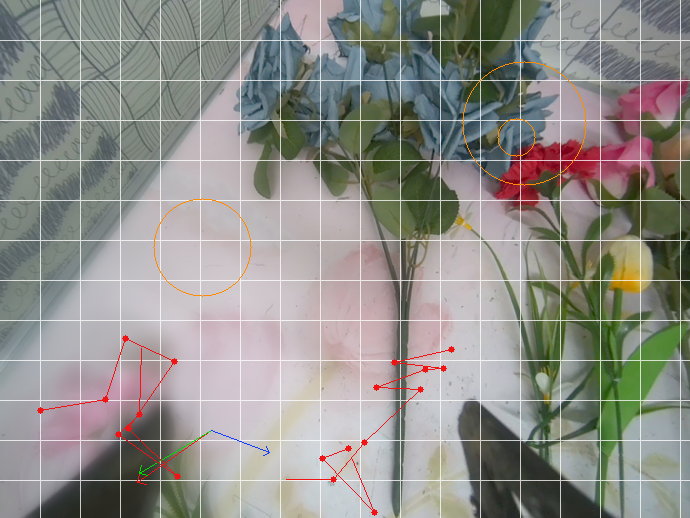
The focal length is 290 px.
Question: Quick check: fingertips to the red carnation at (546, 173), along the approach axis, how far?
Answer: 7.5 inches

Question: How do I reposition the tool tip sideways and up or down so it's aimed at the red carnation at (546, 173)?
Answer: right 7.9 inches, up 1.2 inches

